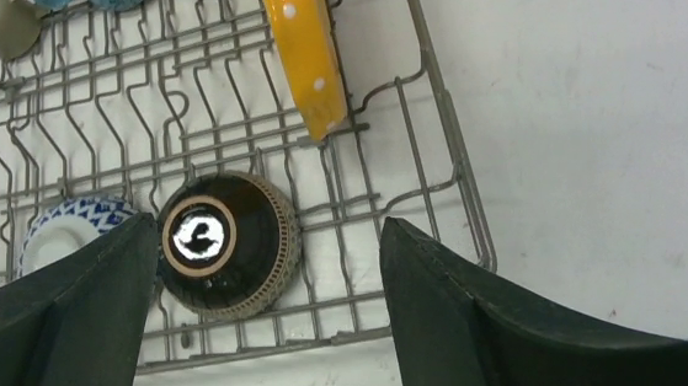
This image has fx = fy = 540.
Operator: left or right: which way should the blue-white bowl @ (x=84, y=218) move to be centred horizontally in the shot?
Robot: right
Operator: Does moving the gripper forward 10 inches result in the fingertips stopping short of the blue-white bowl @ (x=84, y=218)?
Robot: No.
